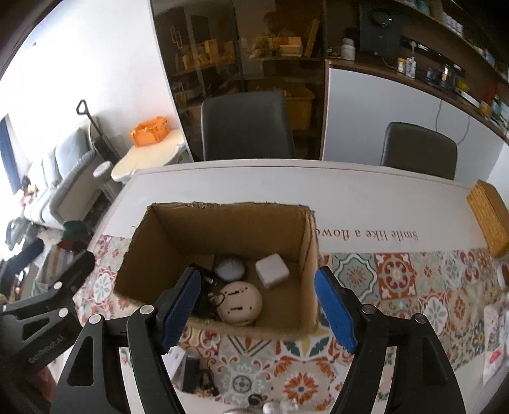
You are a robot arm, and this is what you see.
in this photo, which way does the white charger cube located at (272,269) have to slide to end up at the open cardboard box located at (153,255): right or left?
Answer: Left.
Based on the image, is the white charger cube located at (272,269) less than 20 millimeters across?
Answer: Nope.
